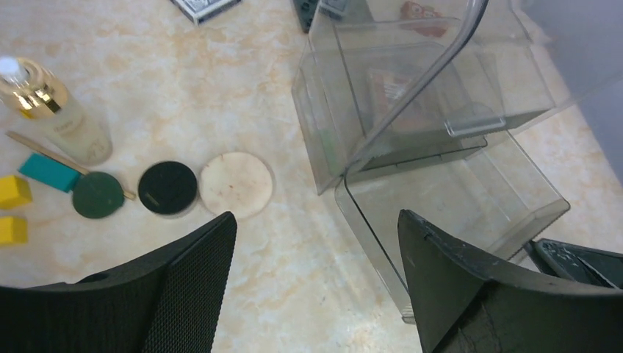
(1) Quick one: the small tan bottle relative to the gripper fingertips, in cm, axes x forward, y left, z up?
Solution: (9.4, 22.0, 8.5)
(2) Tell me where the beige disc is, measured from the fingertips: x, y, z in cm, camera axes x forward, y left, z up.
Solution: (23.8, 9.7, 1.5)
